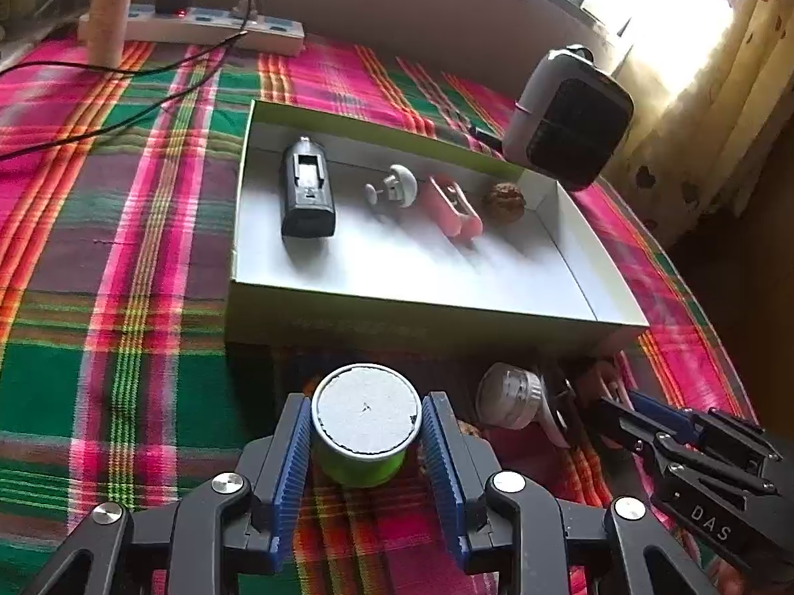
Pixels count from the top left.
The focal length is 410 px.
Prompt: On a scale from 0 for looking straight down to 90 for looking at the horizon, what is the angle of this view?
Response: 47 degrees

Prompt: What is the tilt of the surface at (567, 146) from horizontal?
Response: 86 degrees

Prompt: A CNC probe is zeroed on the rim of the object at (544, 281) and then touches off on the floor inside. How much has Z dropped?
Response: 36 millimetres

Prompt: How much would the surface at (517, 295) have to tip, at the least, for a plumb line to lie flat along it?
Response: 89 degrees

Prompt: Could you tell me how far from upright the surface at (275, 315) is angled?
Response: 1 degree

